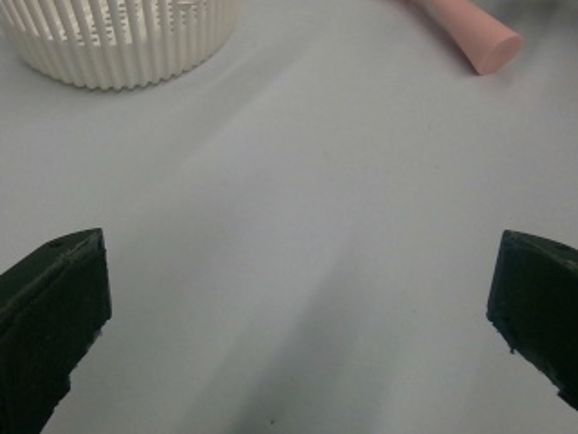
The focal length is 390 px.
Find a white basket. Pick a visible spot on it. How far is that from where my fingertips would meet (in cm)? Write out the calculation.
Where the fingertips would meet: pixel (297, 243), depth ≈ 11.4 cm
White basket: pixel (139, 40), depth ≈ 21.0 cm
Ahead = object depth − fingertip depth = 21.0 − 11.4 = 9.6 cm
Right of the fingertips ≈ -7.6 cm
Down from the fingertips ≈ -10.2 cm
Straight-line distance = √(ahead² + right² + down²) = √(9.6² + (-7.6)² + (-10.2)²) = 15.9 cm
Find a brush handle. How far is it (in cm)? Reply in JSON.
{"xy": [488, 40], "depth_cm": 25.8}
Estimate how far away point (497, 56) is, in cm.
26.4
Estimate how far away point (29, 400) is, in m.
0.062
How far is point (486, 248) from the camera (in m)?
0.192
